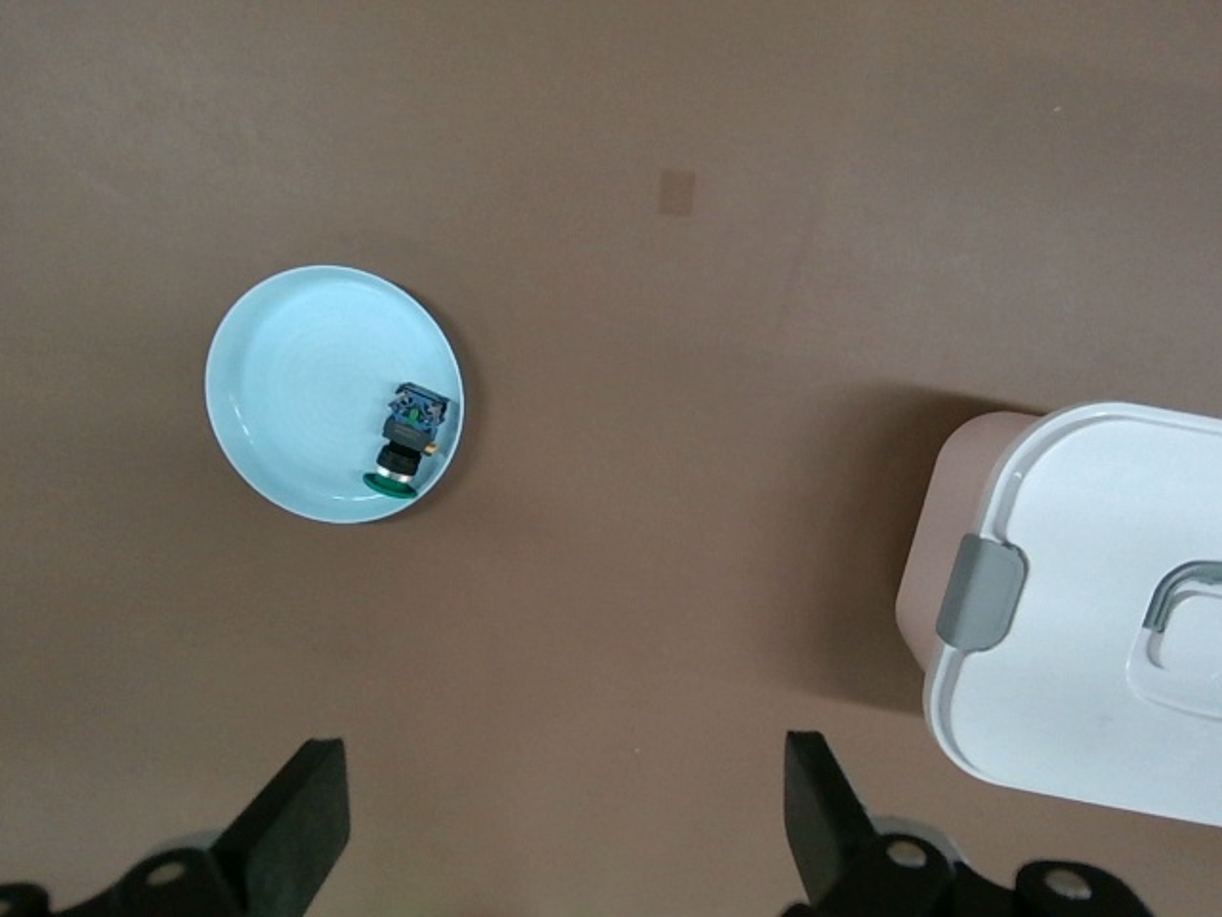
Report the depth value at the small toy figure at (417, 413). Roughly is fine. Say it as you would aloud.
Fifty-two centimetres

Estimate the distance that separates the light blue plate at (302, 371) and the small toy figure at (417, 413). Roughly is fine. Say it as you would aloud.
Ten centimetres

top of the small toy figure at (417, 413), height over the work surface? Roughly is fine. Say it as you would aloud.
Three centimetres

